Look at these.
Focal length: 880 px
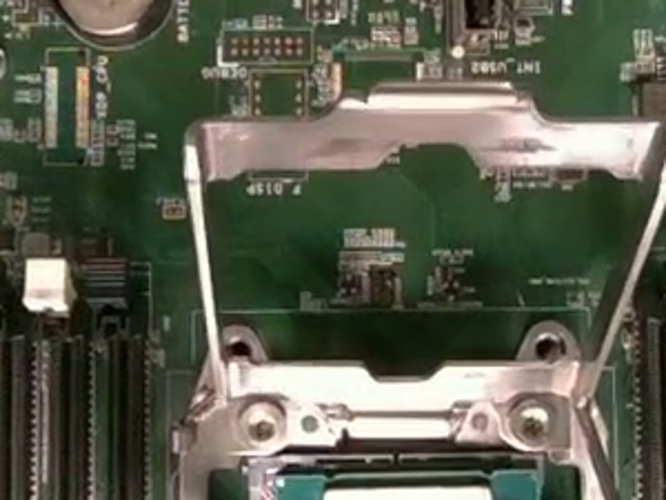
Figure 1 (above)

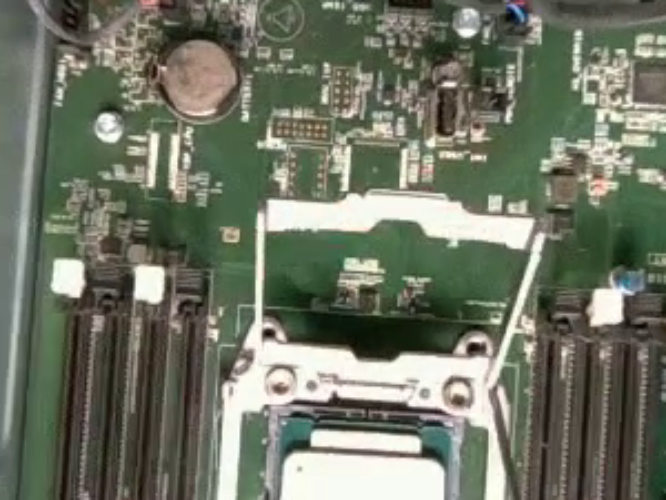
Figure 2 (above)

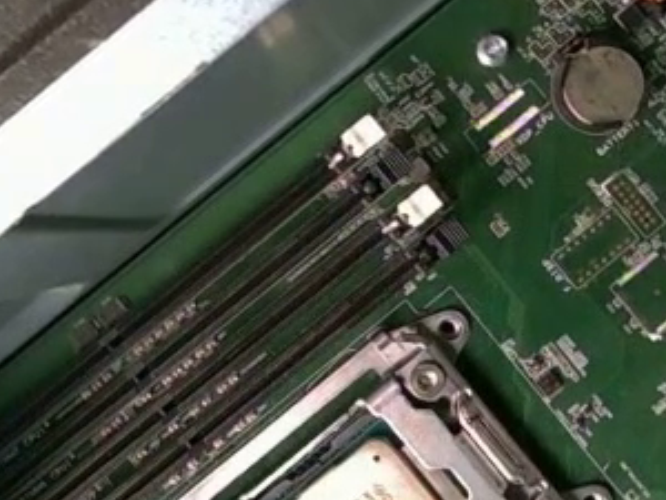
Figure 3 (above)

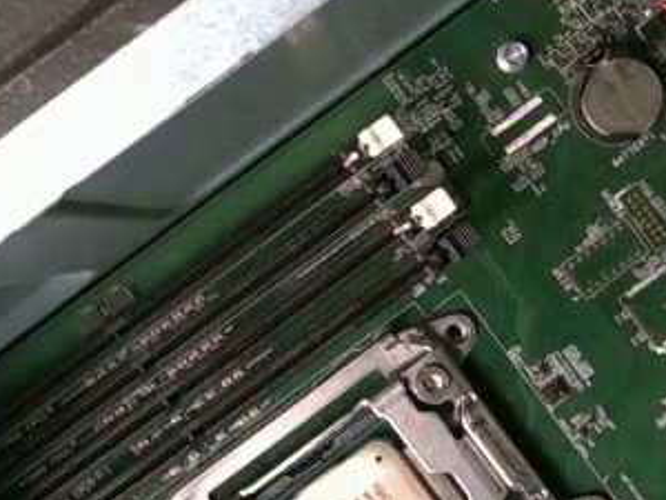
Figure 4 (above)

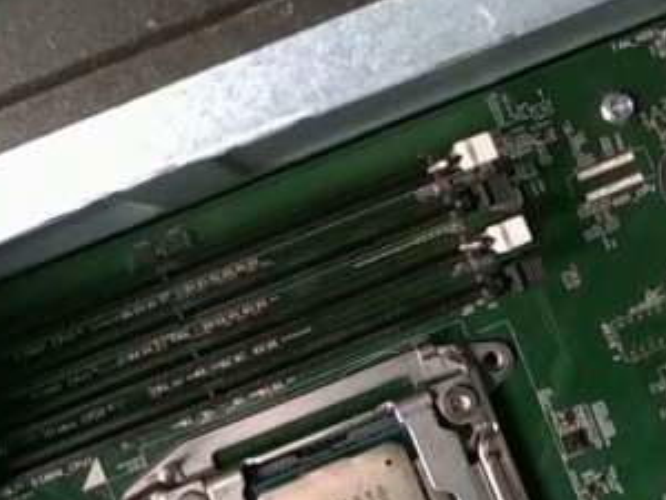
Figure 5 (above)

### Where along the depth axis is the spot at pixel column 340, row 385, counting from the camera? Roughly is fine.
22 centimeters.

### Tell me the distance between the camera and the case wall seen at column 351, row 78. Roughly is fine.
7 centimeters.

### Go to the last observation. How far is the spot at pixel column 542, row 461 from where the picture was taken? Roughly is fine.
22 centimeters.

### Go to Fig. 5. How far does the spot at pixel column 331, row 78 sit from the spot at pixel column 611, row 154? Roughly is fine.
16 centimeters.

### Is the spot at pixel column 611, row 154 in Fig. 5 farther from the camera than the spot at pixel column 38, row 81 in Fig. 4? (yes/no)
Yes.

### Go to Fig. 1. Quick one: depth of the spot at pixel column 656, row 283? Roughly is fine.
16 centimeters.

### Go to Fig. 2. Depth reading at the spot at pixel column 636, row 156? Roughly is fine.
24 centimeters.

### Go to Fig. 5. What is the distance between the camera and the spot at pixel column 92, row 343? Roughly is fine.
22 centimeters.

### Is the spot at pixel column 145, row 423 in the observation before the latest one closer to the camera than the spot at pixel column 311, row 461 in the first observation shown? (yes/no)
No.

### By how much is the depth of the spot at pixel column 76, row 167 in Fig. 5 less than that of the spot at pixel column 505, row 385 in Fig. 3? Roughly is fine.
15 centimeters.

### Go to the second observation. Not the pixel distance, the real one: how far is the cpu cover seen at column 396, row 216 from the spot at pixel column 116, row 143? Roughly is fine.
8 centimeters.

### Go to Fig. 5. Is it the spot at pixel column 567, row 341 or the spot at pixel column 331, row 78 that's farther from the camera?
The spot at pixel column 567, row 341.

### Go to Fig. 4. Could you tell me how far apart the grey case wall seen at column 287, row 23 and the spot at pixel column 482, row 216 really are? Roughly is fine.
15 centimeters.

